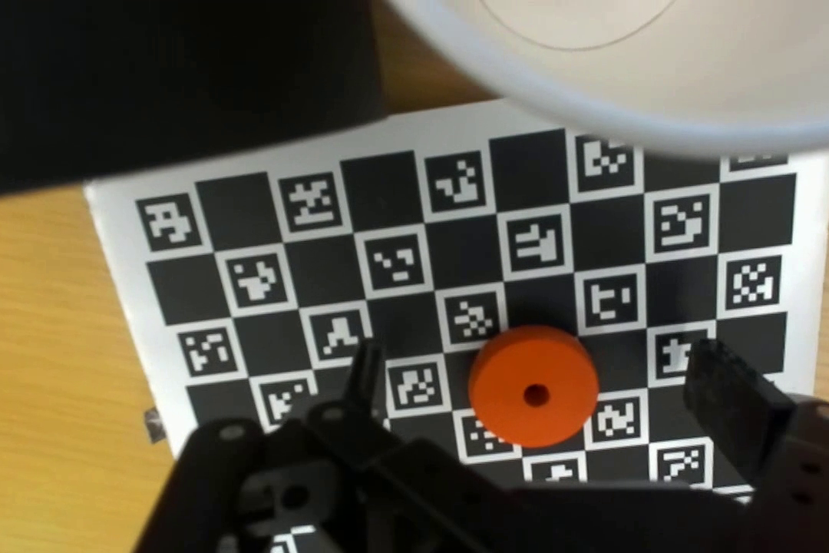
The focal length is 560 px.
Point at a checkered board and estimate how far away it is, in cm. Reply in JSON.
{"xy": [468, 250], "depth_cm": 15.8}
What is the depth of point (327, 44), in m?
0.083
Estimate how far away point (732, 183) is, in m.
0.150
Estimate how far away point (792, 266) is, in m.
0.157
